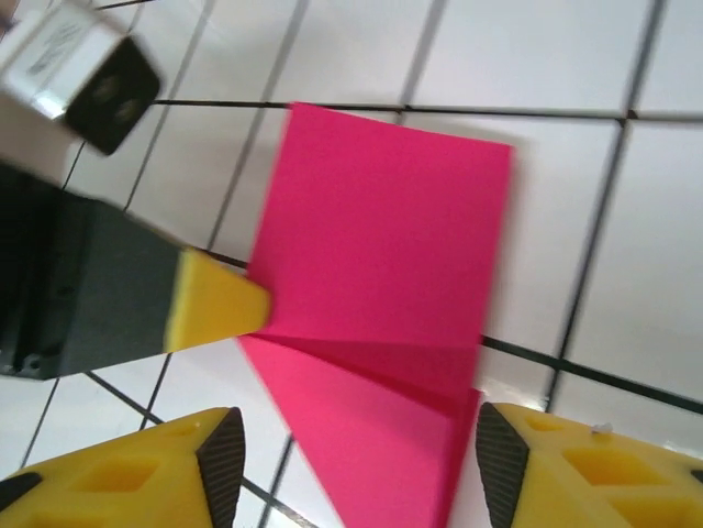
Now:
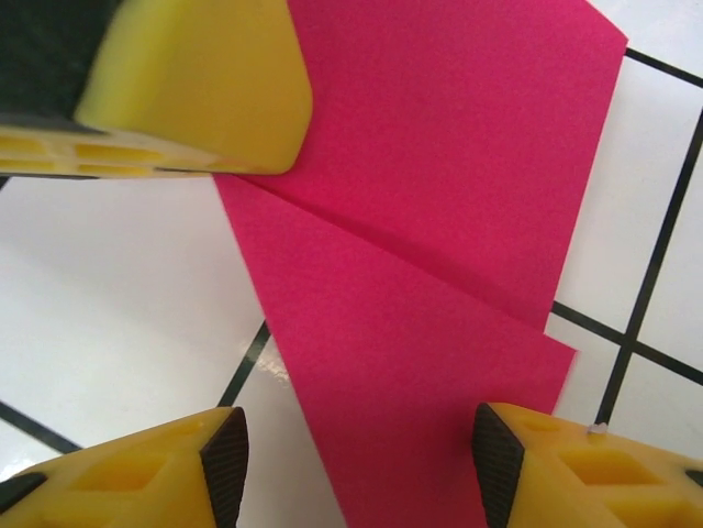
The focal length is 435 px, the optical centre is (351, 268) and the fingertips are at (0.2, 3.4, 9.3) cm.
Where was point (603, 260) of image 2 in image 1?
[530, 298]
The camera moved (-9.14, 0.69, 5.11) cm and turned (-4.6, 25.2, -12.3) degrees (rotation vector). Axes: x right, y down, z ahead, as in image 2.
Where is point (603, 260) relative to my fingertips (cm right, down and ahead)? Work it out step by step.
Match in image 1: (530, 298)
Lens distortion: small
With the camera's turn undone = (530, 298) rotated by (4.6, -25.2, 12.3) degrees = (325, 277)
Disparity in x = 325 − 603 = -278 px
Pixels from centre = 325 − 351 = -26 px
Depth = (focal length × move right − pixels from centre × move ahead) ÷ disparity = (435 × (-9.14) − (-26) × 5.11) ÷ (-278) = (-3975.9 − (-132.86)) ÷ (-278) = -3843.04 ÷ (-278) = 13.8 cm
Right of the camera = (x − centre x) × depth ÷ focal length = (603 − 351) × 13.8 ÷ 435 = 8.0 cm
Down from the camera = (y − centre y) × depth ÷ focal length = (260 − 268) × 13.8 ÷ 435 = -0.3 cm
Offset = (right, down, depth) − fingertips = (8.0, -0.3, 13.8) − (0.2, 3.4, 9.3) = (7.8, -3.7, 4.5) cm
Between the fingers? no
